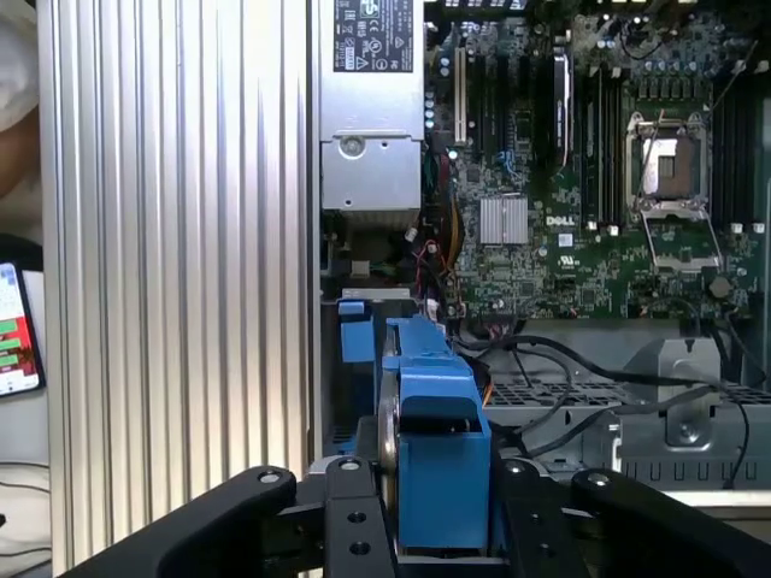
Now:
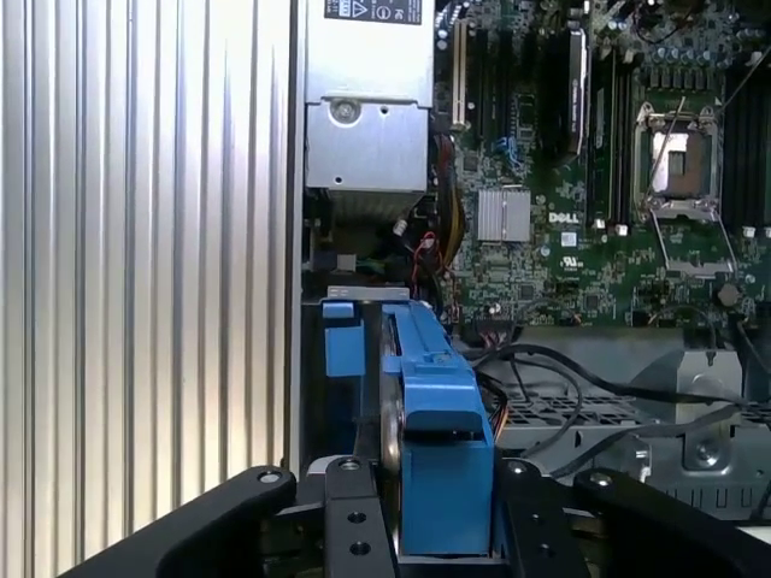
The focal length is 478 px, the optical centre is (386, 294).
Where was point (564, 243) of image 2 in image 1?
[561, 244]
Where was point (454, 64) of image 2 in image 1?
[456, 88]
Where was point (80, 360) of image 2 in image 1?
[144, 354]
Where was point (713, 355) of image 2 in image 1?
[692, 343]
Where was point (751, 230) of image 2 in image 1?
[738, 226]
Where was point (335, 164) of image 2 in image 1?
[345, 189]
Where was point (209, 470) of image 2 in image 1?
[252, 449]
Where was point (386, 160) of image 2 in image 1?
[386, 185]
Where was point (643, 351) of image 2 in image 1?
[638, 340]
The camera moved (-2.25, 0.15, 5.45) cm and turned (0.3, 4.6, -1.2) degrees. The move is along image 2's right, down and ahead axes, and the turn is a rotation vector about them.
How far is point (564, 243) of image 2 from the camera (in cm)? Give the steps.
Match in image 1: (561, 244)
Lens distortion: small
With the camera's turn undone = (561, 244) rotated by (-0.3, -4.6, 1.2) degrees = (520, 251)
Shift in x = 520 - 564 = -44 px
Pixels from centre = 520 - 386 = 134 px
Depth = (focal length · move right - pixels from centre · move ahead) / shift = (478 · (-2.25) - 134 · 5.45) / (-44) = (-1075.5 - 730.3) / (-44) = -1805.8 / (-44) = 41.0 cm
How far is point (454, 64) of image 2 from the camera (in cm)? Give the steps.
Match in image 1: (456, 88)
Lens distortion: small
With the camera's turn undone = (456, 88) rotated by (-0.3, -4.6, 1.2) degrees = (421, 94)
Shift in x = 421 - 454 = -33 px
Pixels from centre = 421 - 386 = 35 px
Depth = (focal length · move right - pixels from centre · move ahead) / shift = (478 · (-2.25) - 35 · 5.45) / (-33) = (-1075.5 - 190.75) / (-33) = -1266.25 / (-33) = 38.4 cm
